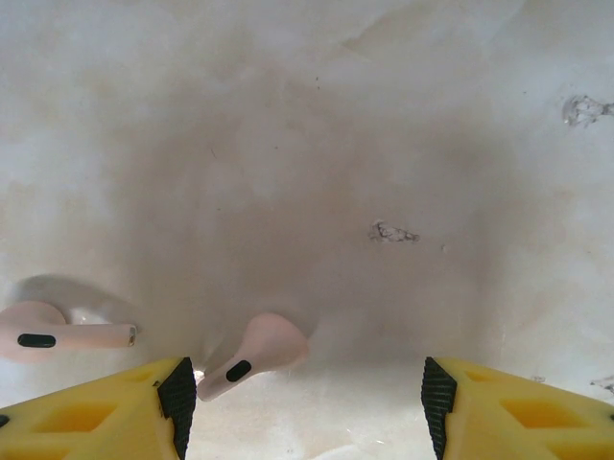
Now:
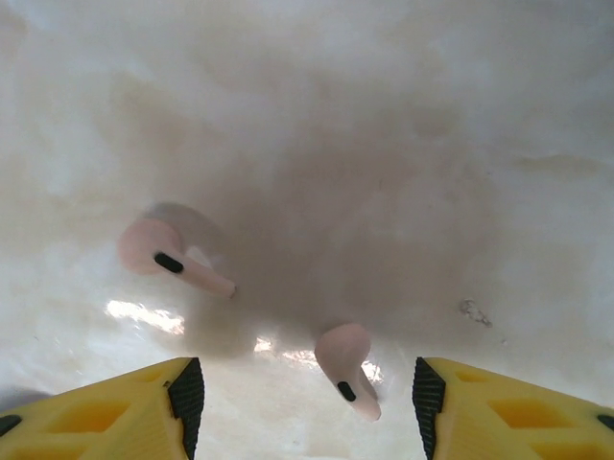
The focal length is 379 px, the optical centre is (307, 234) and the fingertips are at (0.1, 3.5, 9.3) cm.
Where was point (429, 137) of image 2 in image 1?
[232, 75]
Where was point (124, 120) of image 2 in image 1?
out of view
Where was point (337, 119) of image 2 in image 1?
[130, 110]
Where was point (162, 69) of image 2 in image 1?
out of view
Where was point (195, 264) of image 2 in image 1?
[78, 327]
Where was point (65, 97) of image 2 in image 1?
out of view
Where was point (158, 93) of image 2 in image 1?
out of view
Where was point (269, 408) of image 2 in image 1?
[242, 429]
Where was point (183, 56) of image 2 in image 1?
out of view
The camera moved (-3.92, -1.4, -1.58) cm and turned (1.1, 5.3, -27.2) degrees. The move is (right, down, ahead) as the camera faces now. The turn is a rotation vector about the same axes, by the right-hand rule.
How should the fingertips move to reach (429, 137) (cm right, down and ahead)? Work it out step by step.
In image 1: (232, 75)
Lens distortion: small
Corrected for the turn = (232, 75) rotated by (-1.1, -5.3, 27.2) degrees = (278, 56)
Parallax in x = 278 - 429 = -151 px
Pixels from centre = 278 - 307 = -29 px
Depth = (focal length · move right - pixels from centre · move ahead) / parallax = (379 · (-3.92) - (-29) · (-1.58)) / (-151) = (-1485.68 - 45.82) / (-151) = -1531.5 / (-151) = 10.1 cm
Right of the camera = (x - centre x) · depth / focal length = (429 - 307) · 10.1 / 379 = 3.3 cm
Down from the camera = (y - centre y) · depth / focal length = (137 - 234) · 10.1 / 379 = -2.6 cm
From the fingertips = (right, down, depth) - fingertips = (3.3, -2.6, 10.1) - (0.1, 3.5, 9.3) = (3.2, -6.1, 0.8) cm
Between the fingers? no
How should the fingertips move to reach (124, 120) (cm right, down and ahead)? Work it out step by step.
In image 1: out of view, so can't triangulate
Estimated depth ≈ 10.0 cm
Right of the camera = (x - centre x) · depth / focal length = (124 - 307) · 10.0 / 379 = -4.8 cm
Down from the camera = (y - centre y) · depth / focal length = (120 - 234) · 10.0 / 379 = -3.0 cm
From the fingertips = (right, down, depth) - fingertips = (-4.8, -3.0, 10.0) - (0.1, 3.5, 9.3) = (-4.9, -6.5, 0.7) cm
Between the fingers? no
